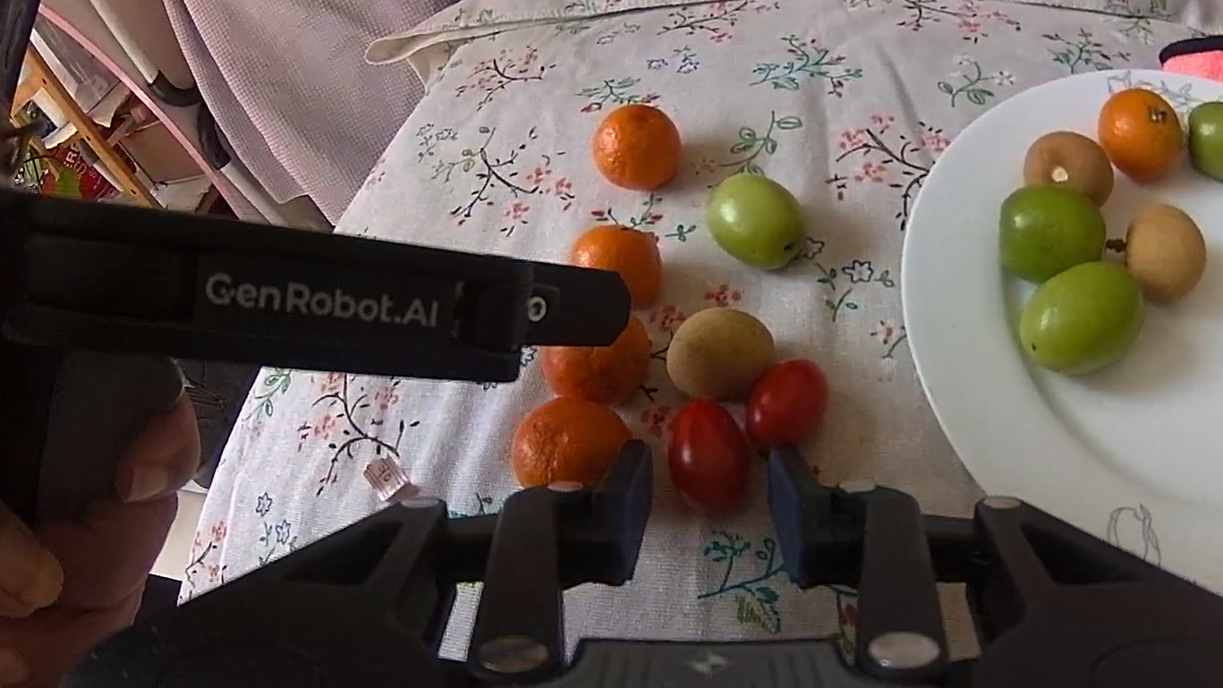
the orange at pixel [638, 141] - width: 3 cm.
distance camera to the orange at pixel [638, 141]: 23 cm.
the green fruit at pixel [1081, 318] distance from lens: 15 cm.
